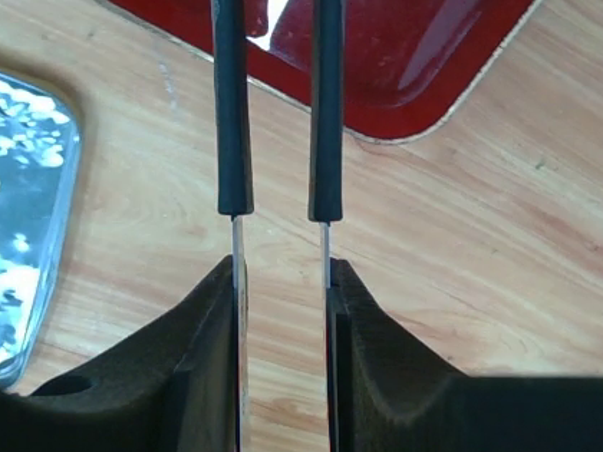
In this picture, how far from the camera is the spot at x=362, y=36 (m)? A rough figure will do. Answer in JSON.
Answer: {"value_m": 0.25}
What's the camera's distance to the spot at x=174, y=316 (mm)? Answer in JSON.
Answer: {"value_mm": 106}
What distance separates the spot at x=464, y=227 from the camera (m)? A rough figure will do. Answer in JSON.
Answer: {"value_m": 0.32}
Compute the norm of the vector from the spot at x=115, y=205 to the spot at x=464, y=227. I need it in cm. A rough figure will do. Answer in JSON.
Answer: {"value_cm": 17}
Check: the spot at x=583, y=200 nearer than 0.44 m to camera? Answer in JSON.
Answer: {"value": true}
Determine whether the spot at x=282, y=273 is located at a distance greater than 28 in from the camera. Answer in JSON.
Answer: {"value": false}
